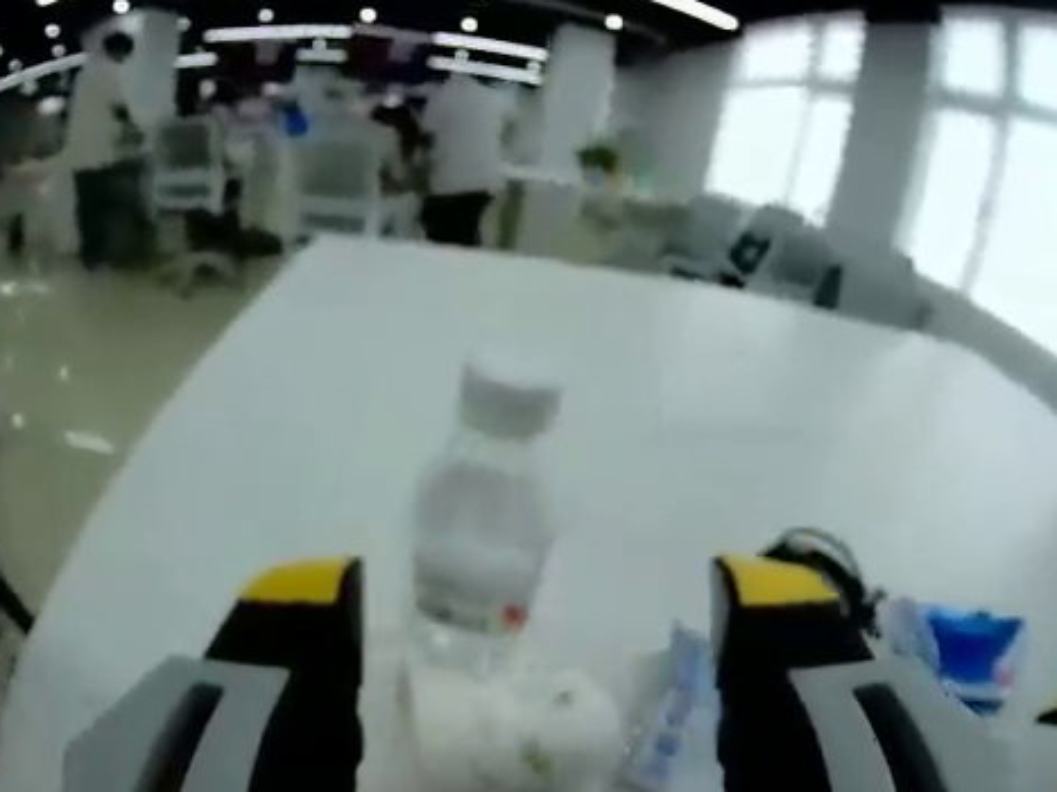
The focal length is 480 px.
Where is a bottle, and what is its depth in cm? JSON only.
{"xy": [480, 512], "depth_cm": 15.1}
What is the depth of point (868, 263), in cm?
131.6
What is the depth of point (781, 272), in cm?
216.4
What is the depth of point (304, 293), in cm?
61.2
